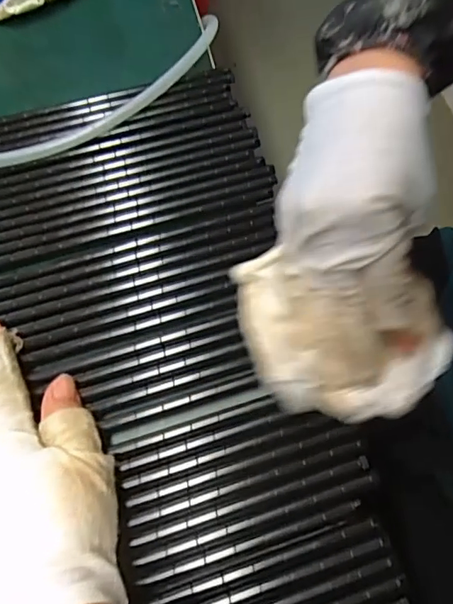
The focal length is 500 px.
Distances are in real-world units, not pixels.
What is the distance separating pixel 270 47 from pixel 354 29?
47.19 inches

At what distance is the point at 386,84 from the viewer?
0.215 meters

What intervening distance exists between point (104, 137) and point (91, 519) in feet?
0.723

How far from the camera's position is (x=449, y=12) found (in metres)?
0.225

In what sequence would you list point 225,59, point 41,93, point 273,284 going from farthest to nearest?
point 225,59 → point 41,93 → point 273,284

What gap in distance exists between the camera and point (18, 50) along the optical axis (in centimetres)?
37.3

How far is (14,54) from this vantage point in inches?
14.69

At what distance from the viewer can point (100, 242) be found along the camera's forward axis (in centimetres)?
30.2

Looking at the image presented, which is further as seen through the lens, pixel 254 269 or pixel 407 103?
pixel 254 269

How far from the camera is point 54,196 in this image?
314 mm

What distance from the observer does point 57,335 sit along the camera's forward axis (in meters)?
0.286

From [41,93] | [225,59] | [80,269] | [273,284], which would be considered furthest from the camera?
[225,59]

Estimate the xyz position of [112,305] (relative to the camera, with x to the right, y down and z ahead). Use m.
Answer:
(-0.062, -0.002, 0.289)

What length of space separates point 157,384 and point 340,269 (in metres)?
0.114

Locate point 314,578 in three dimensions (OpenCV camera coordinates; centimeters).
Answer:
(4.0, 11.7, 24.2)

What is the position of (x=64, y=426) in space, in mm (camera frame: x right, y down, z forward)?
(-73, 53, 251)

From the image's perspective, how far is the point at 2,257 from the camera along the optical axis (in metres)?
0.305

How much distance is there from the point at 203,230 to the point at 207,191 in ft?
0.090

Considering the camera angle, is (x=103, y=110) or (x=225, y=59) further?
(x=225, y=59)

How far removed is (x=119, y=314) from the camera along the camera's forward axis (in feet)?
0.943

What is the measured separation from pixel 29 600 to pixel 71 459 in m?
0.050

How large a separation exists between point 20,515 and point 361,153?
0.205 metres

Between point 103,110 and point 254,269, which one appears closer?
point 254,269
